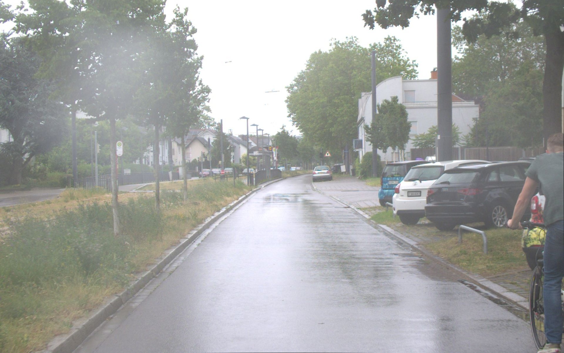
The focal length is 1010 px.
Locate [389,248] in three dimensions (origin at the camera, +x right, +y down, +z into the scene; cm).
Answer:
(203, 139, 1873)

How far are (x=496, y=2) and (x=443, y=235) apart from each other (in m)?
6.03

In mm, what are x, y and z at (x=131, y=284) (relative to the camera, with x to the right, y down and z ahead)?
(-1698, 1259, 11480)

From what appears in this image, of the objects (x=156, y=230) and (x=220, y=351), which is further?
(x=156, y=230)

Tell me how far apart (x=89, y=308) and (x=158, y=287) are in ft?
10.2

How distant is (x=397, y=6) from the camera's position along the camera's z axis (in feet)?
69.2

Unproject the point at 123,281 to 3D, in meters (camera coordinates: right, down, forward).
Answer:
(-1.79, 1.23, 11.48)

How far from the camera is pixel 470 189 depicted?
21133 mm

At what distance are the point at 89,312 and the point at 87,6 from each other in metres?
8.38

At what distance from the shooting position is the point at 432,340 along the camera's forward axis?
8.78 metres

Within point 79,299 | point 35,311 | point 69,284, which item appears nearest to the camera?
point 35,311

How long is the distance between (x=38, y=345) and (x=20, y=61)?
2815 inches

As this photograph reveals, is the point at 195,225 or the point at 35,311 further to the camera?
the point at 195,225

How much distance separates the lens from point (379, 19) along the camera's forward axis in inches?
829

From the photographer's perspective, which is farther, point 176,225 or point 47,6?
point 176,225

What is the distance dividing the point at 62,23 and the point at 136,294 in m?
6.93

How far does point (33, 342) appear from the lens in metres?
7.41

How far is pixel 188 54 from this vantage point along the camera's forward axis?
2371 cm

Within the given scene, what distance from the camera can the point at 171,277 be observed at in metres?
13.9

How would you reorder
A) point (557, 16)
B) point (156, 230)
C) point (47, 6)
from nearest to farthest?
point (557, 16) < point (47, 6) < point (156, 230)

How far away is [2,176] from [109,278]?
2752 inches

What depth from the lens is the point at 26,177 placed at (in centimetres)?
7949

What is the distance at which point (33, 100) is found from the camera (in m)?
78.0
